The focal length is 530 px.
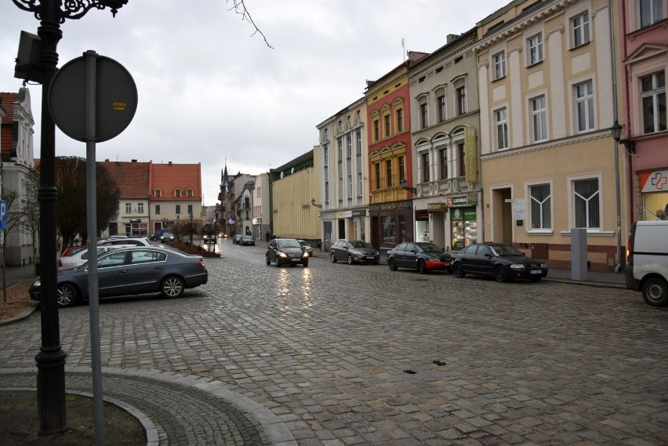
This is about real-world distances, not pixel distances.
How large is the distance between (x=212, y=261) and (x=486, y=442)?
33691 millimetres

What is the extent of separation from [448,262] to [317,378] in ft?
60.0

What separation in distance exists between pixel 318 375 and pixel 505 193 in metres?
23.0

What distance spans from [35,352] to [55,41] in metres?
5.96

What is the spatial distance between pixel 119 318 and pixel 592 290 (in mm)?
13419

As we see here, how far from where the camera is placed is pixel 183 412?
5285mm

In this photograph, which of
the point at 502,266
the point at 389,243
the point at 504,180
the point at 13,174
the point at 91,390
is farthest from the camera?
the point at 389,243

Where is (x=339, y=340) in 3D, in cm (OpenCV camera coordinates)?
(8, 196, 880)

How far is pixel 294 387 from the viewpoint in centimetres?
619

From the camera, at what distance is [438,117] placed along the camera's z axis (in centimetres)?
3262

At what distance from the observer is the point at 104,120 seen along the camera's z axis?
390cm

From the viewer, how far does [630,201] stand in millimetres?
20047

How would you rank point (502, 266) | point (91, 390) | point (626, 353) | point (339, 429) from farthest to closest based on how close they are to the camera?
point (502, 266)
point (626, 353)
point (91, 390)
point (339, 429)

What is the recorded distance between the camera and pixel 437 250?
2548 centimetres

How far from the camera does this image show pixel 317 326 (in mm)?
10188

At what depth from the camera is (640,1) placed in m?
19.7

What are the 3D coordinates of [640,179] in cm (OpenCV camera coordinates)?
(1144, -164, 1975)

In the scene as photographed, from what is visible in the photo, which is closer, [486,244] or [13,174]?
[486,244]

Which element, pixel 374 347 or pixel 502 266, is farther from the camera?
pixel 502 266

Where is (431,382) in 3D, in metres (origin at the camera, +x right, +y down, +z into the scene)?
(1.15, 1.88, 6.22)

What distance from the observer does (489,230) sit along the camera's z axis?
27469 millimetres

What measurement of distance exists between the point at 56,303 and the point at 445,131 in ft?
95.3

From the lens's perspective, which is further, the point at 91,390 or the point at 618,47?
the point at 618,47
